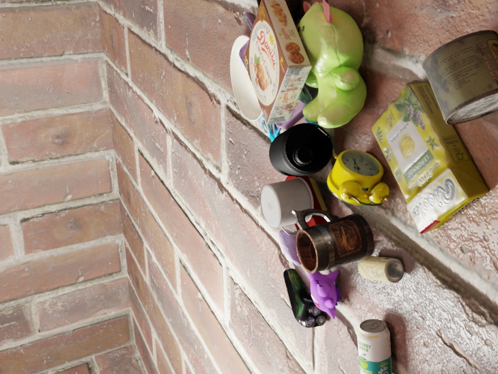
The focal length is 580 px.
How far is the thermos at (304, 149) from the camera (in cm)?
98.9
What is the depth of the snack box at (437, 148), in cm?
78.3
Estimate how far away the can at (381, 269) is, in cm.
92.9
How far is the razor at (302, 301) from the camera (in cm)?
120.3
